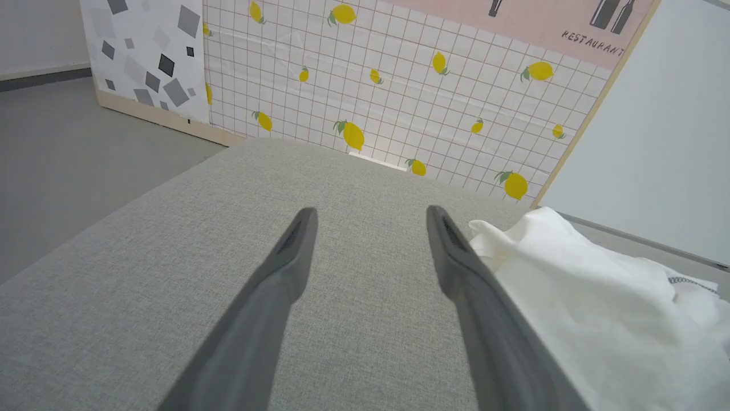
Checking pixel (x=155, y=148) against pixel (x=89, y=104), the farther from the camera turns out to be pixel (x=89, y=104).
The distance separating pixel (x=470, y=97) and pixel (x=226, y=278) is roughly 828 mm.
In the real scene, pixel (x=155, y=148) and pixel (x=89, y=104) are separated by 544 mm, point to point.
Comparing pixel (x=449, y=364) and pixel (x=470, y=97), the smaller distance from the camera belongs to pixel (x=449, y=364).
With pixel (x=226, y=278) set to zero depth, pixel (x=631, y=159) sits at 754 mm.
